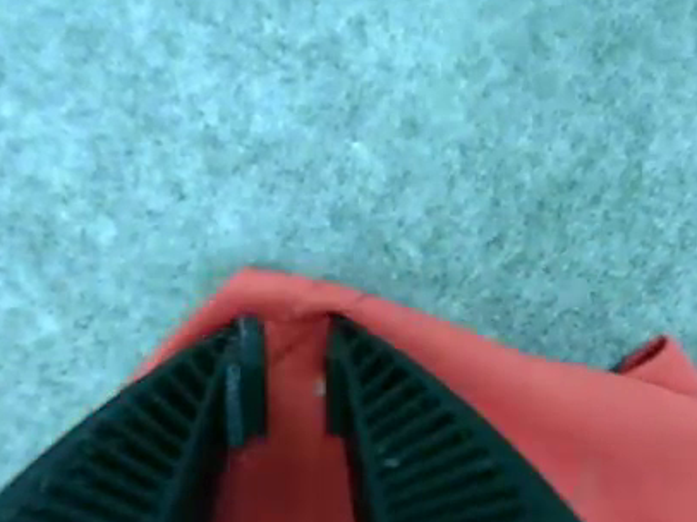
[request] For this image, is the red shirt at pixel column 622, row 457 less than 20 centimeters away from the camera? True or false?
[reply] True.
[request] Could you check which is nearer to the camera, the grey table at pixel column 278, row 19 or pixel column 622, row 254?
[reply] That would be the grey table at pixel column 278, row 19.
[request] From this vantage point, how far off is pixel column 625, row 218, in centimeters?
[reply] I'd say 13 centimeters.
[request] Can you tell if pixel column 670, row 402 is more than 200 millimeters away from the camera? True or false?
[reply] False.
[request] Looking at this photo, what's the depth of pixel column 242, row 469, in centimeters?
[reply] It's roughly 12 centimeters from the lens.
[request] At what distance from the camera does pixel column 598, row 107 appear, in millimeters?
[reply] The depth is 126 millimeters.
